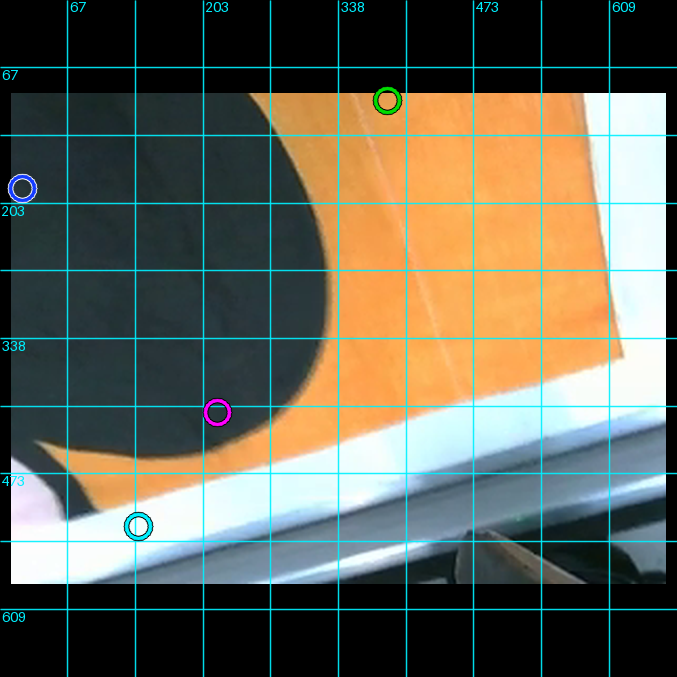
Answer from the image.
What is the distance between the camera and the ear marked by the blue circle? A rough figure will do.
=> Roughly 20 cm.
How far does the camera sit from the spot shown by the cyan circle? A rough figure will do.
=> Roughly 28 cm.
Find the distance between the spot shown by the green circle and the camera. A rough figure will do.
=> Roughly 20 cm.
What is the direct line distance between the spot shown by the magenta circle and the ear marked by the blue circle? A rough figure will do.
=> Roughly 9 cm.
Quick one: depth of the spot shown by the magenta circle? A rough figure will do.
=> Roughly 25 cm.
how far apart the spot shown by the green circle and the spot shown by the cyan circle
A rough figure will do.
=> Roughly 16 cm.
